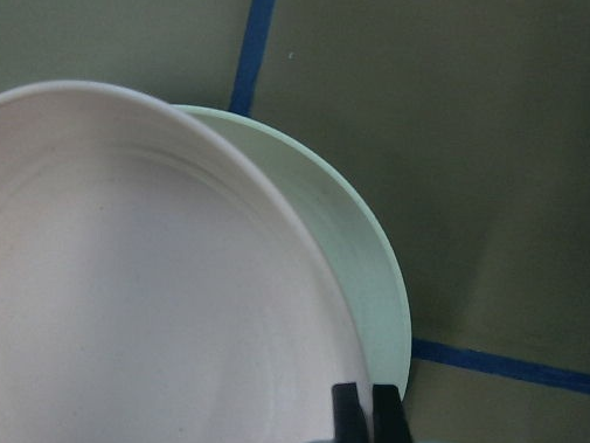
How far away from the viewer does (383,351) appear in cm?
23.6

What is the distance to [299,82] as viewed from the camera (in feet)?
0.801

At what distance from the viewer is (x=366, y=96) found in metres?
0.244

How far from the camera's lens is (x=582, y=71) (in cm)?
23.9

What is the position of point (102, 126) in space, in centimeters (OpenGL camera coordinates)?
(-5.6, 2.8, -16.1)

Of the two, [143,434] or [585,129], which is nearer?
[143,434]

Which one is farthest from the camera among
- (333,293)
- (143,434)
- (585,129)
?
(585,129)

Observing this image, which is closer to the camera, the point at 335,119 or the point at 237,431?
the point at 237,431

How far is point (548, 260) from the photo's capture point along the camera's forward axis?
251 millimetres

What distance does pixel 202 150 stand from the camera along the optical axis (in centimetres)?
15.2

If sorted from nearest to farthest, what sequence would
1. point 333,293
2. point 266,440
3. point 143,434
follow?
1. point 333,293
2. point 266,440
3. point 143,434

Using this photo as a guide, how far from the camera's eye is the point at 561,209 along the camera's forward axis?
24.8 centimetres

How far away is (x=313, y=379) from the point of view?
15.0 cm

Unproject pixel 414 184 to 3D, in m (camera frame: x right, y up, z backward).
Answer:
(0.055, 0.017, -0.248)

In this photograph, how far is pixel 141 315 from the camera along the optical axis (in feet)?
0.585

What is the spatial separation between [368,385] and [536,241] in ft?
0.457

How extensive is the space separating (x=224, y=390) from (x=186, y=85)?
0.455 ft

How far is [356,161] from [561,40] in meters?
0.106

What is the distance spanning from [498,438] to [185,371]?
0.172 m

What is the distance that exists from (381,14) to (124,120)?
5.29 inches

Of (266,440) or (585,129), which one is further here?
(585,129)

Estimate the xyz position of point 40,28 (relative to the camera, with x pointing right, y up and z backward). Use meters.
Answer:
(-0.112, 0.085, -0.245)

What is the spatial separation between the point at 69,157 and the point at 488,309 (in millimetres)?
193
